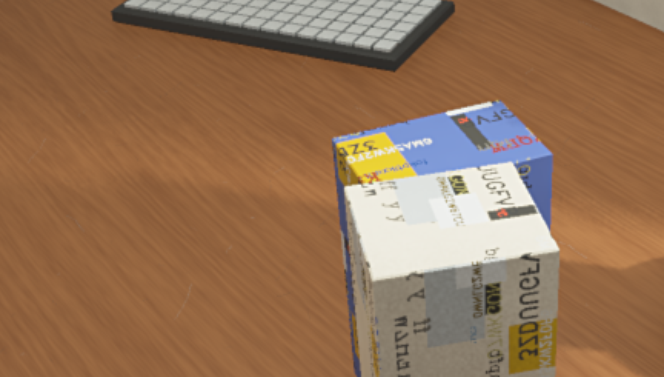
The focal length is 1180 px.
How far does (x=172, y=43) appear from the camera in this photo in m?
1.116

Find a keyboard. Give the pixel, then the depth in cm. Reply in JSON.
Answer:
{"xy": [288, 14], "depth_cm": 111.2}

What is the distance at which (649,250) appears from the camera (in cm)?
78.6

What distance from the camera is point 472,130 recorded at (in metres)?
0.615

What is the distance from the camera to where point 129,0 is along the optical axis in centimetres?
116.4
